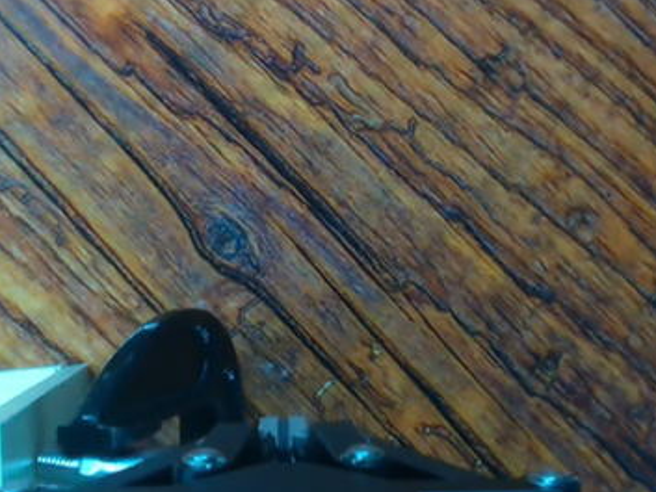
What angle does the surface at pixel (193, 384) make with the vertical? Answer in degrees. 26 degrees
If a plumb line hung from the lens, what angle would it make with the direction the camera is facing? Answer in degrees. 6 degrees
